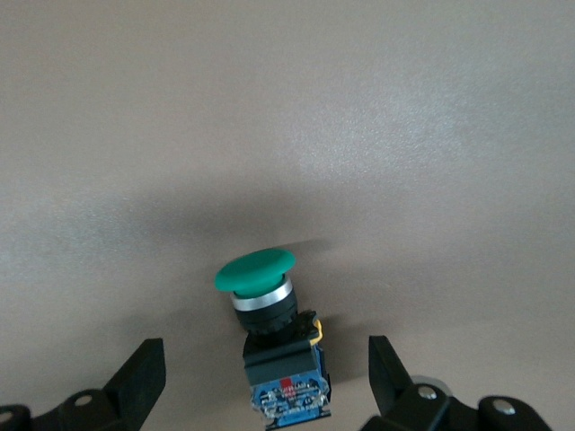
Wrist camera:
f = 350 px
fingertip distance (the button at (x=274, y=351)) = 0.5 cm
